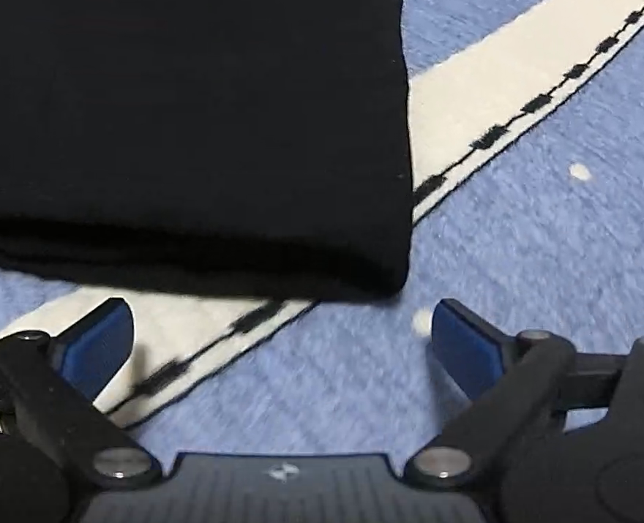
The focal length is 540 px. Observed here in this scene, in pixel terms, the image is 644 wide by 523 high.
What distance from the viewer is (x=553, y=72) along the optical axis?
0.276 m

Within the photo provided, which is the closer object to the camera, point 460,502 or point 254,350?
point 460,502

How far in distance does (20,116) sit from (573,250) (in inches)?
9.93

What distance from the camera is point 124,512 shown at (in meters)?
0.052

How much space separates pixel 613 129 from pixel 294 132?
170 millimetres

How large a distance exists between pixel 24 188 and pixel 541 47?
0.286m

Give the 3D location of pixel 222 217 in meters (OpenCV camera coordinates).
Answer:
(-0.035, -0.015, 0.189)

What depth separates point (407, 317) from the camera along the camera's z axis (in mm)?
192

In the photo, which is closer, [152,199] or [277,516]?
[277,516]

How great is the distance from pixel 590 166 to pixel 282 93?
15.1 centimetres

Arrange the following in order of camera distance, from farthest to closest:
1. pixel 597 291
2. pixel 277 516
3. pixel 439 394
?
pixel 597 291
pixel 439 394
pixel 277 516

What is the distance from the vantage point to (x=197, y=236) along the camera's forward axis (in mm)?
191

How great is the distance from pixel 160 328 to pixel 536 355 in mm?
138

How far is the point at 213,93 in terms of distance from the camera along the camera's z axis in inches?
8.93

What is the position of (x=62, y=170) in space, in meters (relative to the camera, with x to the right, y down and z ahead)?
(-0.105, -0.035, 0.203)

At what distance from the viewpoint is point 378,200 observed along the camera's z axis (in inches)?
7.70

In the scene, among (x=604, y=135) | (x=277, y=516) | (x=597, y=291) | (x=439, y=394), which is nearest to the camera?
(x=277, y=516)

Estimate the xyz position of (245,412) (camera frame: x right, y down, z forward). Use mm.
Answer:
(-24, 50, 173)

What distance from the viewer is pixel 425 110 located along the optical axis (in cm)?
26.3

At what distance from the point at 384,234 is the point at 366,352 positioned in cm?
4.1

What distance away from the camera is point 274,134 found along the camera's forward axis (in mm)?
214

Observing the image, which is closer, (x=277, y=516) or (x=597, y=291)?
(x=277, y=516)

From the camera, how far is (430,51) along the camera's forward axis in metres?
0.293
